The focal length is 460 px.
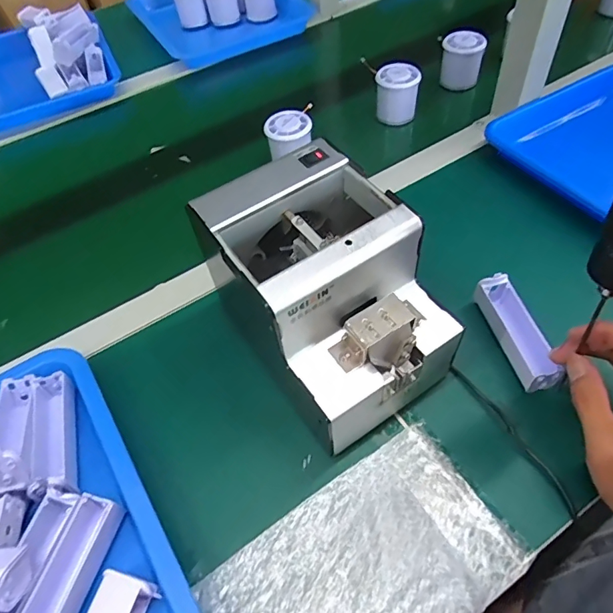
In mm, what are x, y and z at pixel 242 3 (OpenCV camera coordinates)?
(-121, -575, 883)

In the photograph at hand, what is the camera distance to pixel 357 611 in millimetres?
307

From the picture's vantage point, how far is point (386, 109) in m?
0.641

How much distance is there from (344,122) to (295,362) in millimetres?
832

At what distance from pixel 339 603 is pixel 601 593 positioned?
1.058ft

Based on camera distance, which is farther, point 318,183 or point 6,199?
point 6,199

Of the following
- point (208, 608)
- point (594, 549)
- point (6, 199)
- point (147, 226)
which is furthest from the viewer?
point (6, 199)

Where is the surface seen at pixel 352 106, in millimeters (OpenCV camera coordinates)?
(98, -429, 996)

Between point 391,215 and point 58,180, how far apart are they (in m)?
0.911

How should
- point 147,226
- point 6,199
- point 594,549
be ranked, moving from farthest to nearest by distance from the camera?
point 6,199 → point 147,226 → point 594,549

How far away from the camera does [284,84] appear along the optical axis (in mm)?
992

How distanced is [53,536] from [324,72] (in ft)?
3.054

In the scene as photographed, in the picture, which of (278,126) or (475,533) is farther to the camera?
(278,126)

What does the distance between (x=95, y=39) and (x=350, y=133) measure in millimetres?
528

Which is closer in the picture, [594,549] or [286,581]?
[286,581]

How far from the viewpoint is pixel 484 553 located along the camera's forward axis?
322 millimetres

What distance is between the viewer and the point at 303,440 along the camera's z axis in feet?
1.251

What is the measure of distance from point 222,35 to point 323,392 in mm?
858

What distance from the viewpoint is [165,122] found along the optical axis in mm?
999

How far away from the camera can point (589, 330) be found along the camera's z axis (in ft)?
1.072

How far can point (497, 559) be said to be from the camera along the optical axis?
1.047 ft

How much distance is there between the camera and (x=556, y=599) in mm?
502

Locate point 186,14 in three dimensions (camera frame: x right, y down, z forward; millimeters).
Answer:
(-231, -563, 895)
